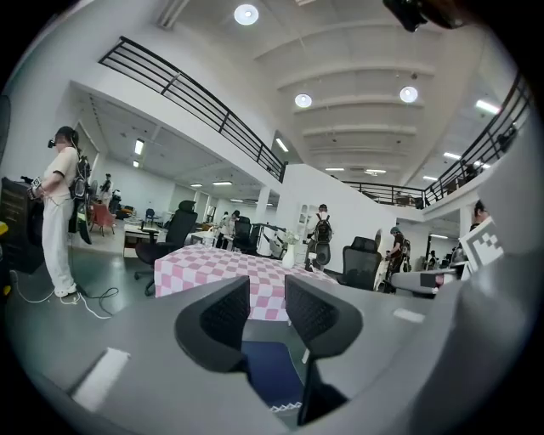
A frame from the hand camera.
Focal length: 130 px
What distance is point <229, 198> from the camera at? Report lengths in centimetres.
Answer: The photo places point <229, 198> at a depth of 627 centimetres.
I need to know: is point <379, 212> over 200 centimetres from the camera?
Answer: Yes
Can you tell me which is farther away, point <274, 273> or point <373, 226>?
Answer: Comparing how far point <274, 273> and point <373, 226> are from the camera, the farther is point <373, 226>.
please estimate depth for point <200, 240>
Report lengths in centimetres.
Answer: Point <200, 240> has a depth from the camera of 287 centimetres.
What's the depth to point <310, 301>? Report lengths in centimetres.
Answer: Point <310, 301> has a depth from the camera of 8 centimetres.
What's the distance from my viewpoint to point <226, 183>? Report lengths in centimetres.
Answer: The photo places point <226, 183> at a depth of 485 centimetres.
Estimate the distance that separates point <379, 212> and point <200, 240>. Report lengths in centimetres.
Answer: The distance from point <379, 212> to point <200, 240> is 505 centimetres.
